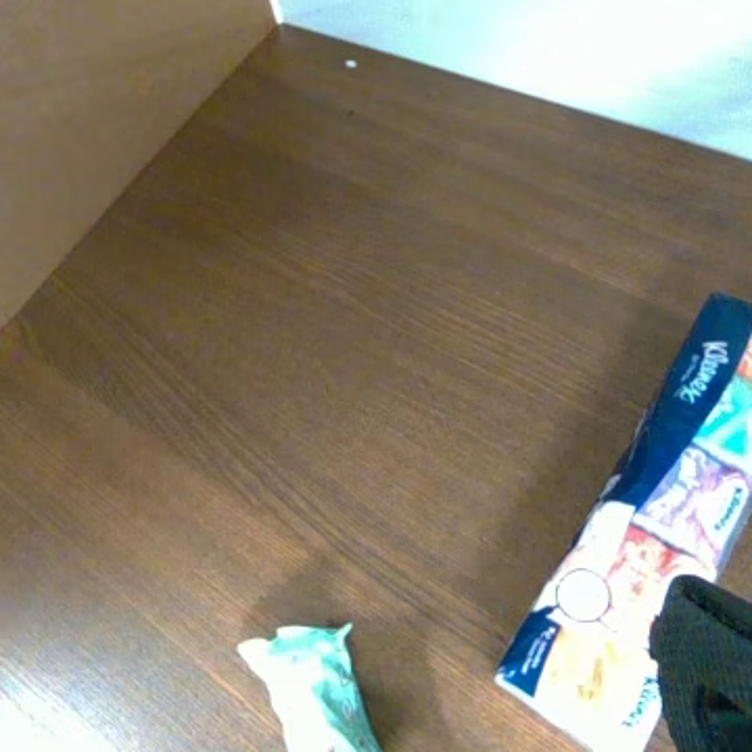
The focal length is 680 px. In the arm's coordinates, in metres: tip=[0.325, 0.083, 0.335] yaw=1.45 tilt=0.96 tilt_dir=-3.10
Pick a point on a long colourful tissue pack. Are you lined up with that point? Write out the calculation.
Long colourful tissue pack: pixel (663, 529)
Going straight down, the gripper lands at: (450, 706)
Gap right in the image ≈ 0.120 m
Gap up in the image ≈ 0.082 m
Image right, in the arm's axes = (cos(yaw), sin(yaw)) = (cos(1.45), sin(1.45)) = (0.121, 0.993)
Image up, in the arm's axes = (-sin(yaw), cos(yaw)) = (-0.993, 0.121)
Move = gap right × image right + gap up × image up = 0.120 × (0.121, 0.993) + 0.082 × (-0.993, 0.121) = (-0.067, 0.129) m
Target = tip + move = (0.325, 0.083) + (-0.067, 0.129) = (0.258, 0.212) m
Length of the move = √((-0.067)² + 0.129²) = 0.145 m
Lined up (within 0.02 m)? 0.145 ≥ 0.02, so no
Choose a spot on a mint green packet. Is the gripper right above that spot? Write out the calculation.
Mint green packet: pixel (299, 661)
Going straight down, the gripper lands at: (450, 706)
Gap right in the image ≈ -0.079 m
Gap up in the image ≈ 0.022 m
Image right, in the arm's axes = (cos(yaw), sin(yaw)) = (cos(1.45), sin(1.45)) = (0.121, 0.993)
Image up, in the arm's axes = (-sin(yaw), cos(yaw)) = (-0.993, 0.121)
Move = gap right × image right + gap up × image up = -0.079 × (0.121, 0.993) + 0.022 × (-0.993, 0.121) = (-0.031, -0.076) m
Target = tip + move = (0.325, 0.083) + (-0.031, -0.076) = (0.294, 0.007) m
Length of the move = √((-0.031)² + (-0.076)²) = 0.082 m
Lined up (within 0.02 m)? 0.082 ≥ 0.02, so no
